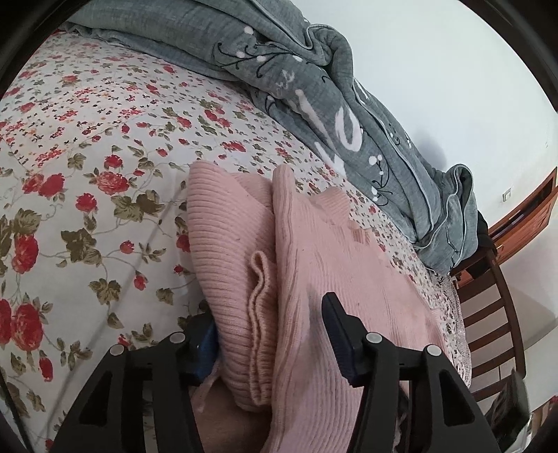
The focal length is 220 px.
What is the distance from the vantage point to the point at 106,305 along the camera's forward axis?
7.2 centimetres

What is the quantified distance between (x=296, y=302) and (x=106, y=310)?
0.09 m

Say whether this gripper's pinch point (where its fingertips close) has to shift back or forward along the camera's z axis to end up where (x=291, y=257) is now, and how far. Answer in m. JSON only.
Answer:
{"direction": "back", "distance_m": 0.020}

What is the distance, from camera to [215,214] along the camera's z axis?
0.11 metres

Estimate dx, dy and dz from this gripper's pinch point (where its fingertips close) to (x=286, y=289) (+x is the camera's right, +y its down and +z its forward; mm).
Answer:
(5, -13, -33)

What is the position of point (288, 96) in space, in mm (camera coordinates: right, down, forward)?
(23, -256, 314)

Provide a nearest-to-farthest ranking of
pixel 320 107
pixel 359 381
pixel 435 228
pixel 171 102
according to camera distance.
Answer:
pixel 359 381
pixel 171 102
pixel 320 107
pixel 435 228

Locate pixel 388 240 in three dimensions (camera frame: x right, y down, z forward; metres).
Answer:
(0.250, -0.002, 0.429)

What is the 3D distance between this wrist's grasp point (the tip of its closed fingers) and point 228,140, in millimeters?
189

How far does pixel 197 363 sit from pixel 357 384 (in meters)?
0.06

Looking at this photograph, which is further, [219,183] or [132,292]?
[219,183]

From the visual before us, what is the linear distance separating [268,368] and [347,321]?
1.53 inches

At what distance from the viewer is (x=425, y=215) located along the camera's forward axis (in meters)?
0.51

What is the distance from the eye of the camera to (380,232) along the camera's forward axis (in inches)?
16.38

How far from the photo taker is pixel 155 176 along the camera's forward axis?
130mm

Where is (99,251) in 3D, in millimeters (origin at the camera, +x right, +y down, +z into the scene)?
(-89, 5, 81)

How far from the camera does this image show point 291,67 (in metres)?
0.27

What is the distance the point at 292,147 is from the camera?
339 mm

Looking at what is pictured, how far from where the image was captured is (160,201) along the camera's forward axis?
125mm

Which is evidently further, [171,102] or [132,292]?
[171,102]

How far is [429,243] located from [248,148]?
0.62 metres

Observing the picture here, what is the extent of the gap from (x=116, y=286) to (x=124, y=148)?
0.10 m

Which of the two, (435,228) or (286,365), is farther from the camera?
(435,228)

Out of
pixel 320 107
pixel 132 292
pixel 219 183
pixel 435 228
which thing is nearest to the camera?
pixel 132 292

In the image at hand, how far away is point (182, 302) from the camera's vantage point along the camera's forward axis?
103 mm

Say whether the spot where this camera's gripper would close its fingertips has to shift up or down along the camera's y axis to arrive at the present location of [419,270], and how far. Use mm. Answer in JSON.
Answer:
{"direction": "down", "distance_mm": 52}

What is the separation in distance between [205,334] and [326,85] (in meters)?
0.41
